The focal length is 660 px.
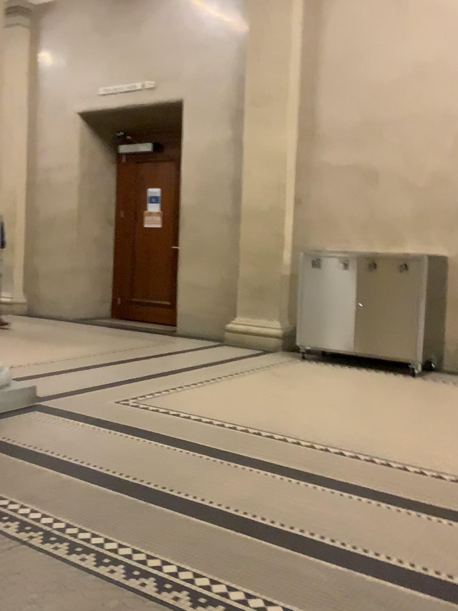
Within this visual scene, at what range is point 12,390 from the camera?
3.93m

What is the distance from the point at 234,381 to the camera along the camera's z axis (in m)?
4.80

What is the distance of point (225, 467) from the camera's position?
3.00 metres

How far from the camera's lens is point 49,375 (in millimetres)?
4641

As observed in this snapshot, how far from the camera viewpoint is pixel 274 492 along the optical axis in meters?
2.73

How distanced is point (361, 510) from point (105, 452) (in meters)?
1.22

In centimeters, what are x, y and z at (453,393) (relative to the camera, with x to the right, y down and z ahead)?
(161, 63, 475)

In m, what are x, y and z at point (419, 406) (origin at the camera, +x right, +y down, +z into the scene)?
(1.25, 0.66, 4.37)

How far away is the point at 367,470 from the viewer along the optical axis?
3.07 metres

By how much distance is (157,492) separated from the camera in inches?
104

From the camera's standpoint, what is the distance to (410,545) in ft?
7.54

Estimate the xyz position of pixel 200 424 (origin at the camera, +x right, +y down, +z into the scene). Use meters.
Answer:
(-0.16, 0.66, 3.68)

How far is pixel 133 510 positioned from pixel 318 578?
75cm

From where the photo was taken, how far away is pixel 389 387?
4.89 meters
